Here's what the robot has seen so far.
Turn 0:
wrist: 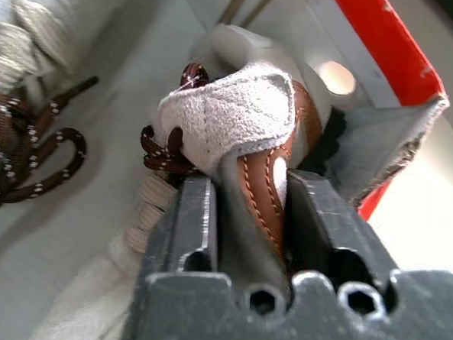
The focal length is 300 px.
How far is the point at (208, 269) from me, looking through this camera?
About 0.064 m
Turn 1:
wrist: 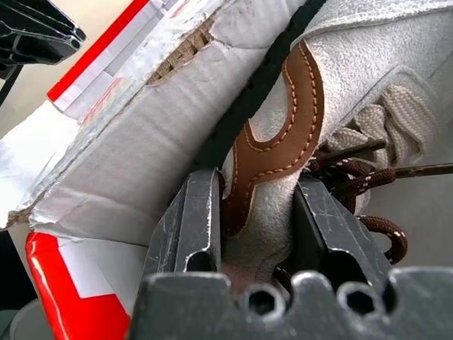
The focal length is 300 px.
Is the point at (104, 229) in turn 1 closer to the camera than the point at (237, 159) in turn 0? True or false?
False
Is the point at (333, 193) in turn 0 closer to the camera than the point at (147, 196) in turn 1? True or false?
True
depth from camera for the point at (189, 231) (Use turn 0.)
About 0.066 m
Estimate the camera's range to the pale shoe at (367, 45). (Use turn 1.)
About 0.083 m
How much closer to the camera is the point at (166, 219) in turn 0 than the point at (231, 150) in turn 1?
0.022 m
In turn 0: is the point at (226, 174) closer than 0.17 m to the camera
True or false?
True
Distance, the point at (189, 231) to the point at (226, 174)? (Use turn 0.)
About 0.019 m
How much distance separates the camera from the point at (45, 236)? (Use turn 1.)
About 0.086 m
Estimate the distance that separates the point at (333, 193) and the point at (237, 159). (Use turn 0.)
About 0.026 m
